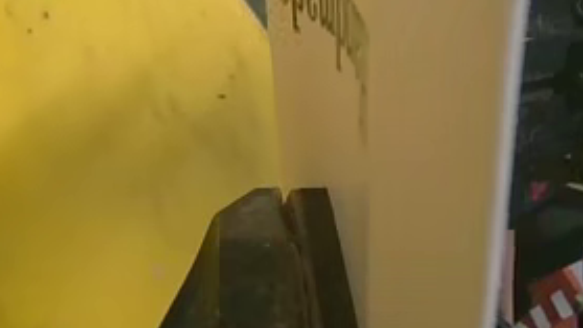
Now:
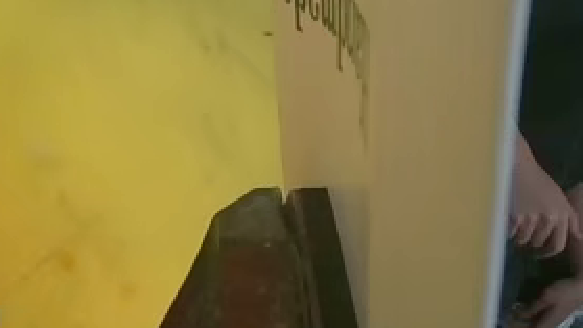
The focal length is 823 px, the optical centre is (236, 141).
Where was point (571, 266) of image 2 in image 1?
hidden
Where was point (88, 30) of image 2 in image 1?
[31, 99]
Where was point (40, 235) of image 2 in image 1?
out of view
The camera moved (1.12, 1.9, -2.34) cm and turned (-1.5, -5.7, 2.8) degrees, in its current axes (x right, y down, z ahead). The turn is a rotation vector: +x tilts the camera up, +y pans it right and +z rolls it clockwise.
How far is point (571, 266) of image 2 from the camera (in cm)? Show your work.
In image 1: hidden, so can't triangulate
Estimated depth ≈ 117.3 cm
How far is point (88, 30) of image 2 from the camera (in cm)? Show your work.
In image 1: (31, 99)
Lens distortion: small
With the camera's turn undone = (31, 99) rotated by (1.5, 5.7, -2.8) degrees = (114, 86)
Parallax in y = 86 - 30 = 56 px
Pixels from centre = 86 - 141 = -55 px
Depth = (focal length * move down - pixels from centre * move ahead) / parallax = (823 * 1.9 - (-55) * (-2.34)) / 56 = (1563.7 - 128.7) / 56 = 1435 / 56 = 25.6 cm
